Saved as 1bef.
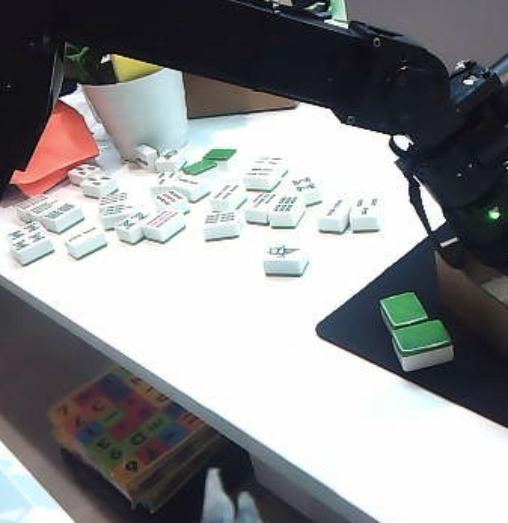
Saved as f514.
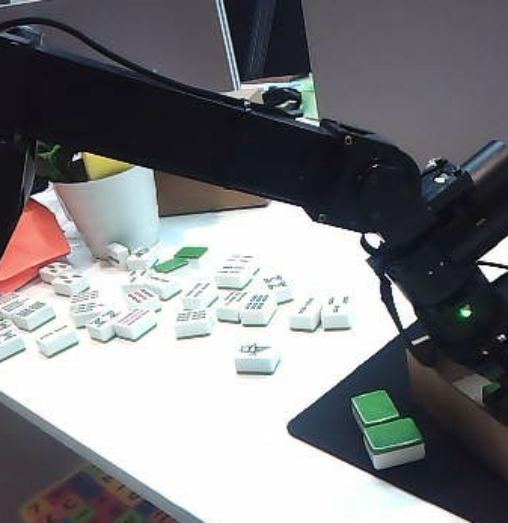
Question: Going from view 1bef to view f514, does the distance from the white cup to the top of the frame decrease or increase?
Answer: increase

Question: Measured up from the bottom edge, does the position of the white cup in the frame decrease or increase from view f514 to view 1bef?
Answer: increase

